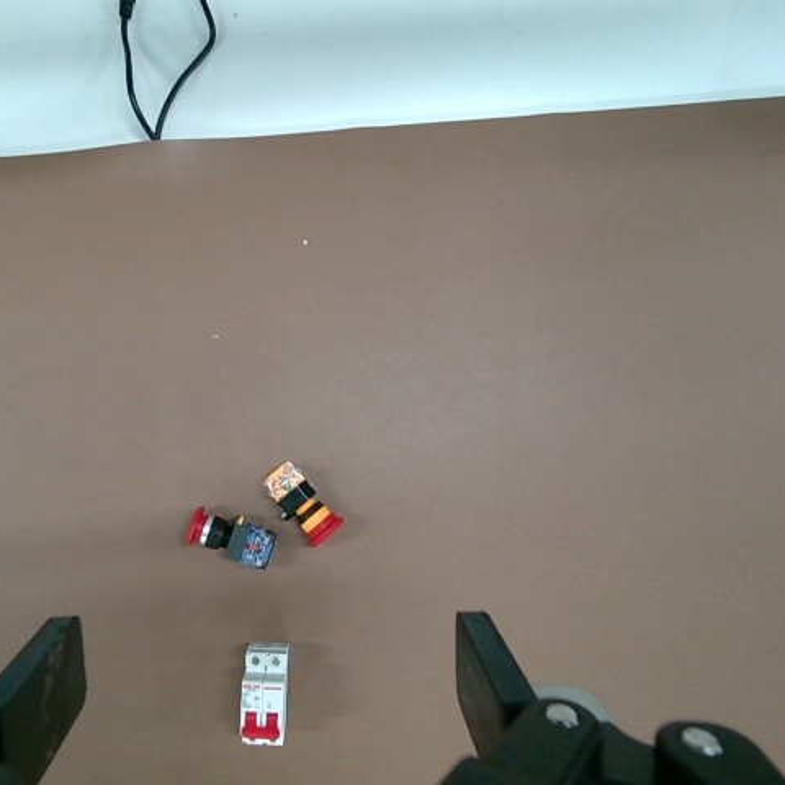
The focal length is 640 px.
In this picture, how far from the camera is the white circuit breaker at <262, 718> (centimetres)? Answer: I'd say 51.7 cm.
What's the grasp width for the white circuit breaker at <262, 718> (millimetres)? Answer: My estimate is 35 mm.
